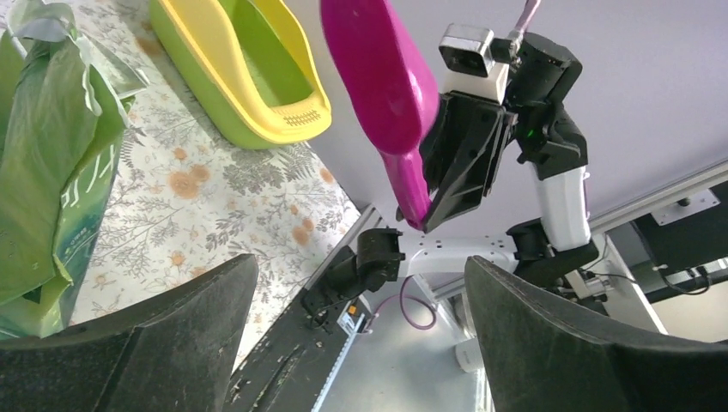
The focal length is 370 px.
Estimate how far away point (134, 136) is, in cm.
50.4
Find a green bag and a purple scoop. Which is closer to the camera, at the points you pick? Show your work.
Green bag: at (69, 86), depth ≈ 12.8 cm
Purple scoop: at (387, 77), depth ≈ 21.7 cm
Comparison: 12.8 < 21.7
Closer: green bag
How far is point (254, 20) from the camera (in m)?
0.805
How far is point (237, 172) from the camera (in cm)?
62.8
